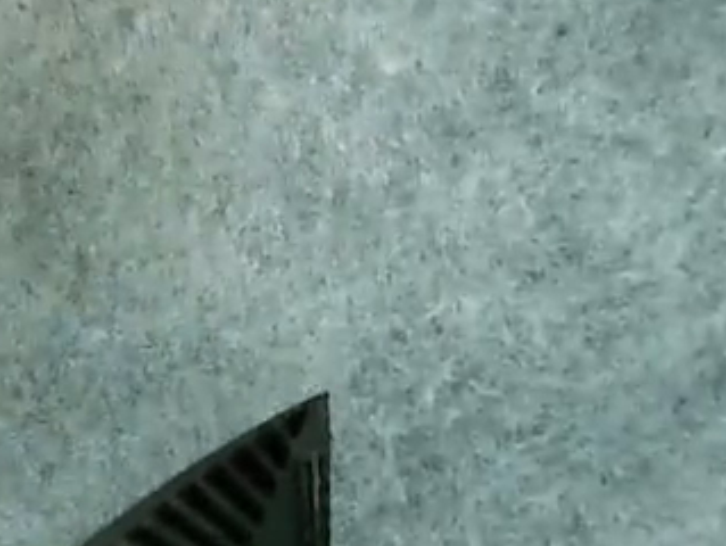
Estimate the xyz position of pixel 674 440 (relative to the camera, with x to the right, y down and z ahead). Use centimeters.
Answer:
(4.4, 2.4, 14.5)

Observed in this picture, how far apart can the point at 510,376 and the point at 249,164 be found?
0.180ft

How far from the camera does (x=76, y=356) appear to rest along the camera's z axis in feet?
0.618

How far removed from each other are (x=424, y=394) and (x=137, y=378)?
5.5cm

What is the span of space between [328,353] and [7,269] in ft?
0.222

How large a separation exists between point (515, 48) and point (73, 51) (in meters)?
0.080

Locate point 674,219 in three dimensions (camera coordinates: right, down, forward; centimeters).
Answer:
(4.3, -0.7, 14.2)

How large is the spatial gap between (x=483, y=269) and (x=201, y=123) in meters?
0.054

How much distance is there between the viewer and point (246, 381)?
0.570 ft

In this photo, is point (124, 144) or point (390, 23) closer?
point (390, 23)

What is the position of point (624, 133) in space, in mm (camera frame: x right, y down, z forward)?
(37, -20, 144)

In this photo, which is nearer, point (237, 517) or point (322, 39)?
point (237, 517)

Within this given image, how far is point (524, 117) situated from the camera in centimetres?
14.9

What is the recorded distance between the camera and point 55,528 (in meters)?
0.195

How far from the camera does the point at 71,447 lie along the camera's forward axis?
0.627 ft

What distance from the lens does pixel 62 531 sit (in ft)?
0.637

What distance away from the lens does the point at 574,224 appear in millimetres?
148

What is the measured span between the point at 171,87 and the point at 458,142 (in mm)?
52

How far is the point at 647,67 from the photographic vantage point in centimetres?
14.2

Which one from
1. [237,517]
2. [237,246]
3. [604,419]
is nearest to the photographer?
[237,517]

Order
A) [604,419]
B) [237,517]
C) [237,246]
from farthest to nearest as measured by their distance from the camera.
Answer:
[237,246] → [604,419] → [237,517]

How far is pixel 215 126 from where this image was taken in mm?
171

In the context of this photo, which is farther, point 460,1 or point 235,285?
point 235,285
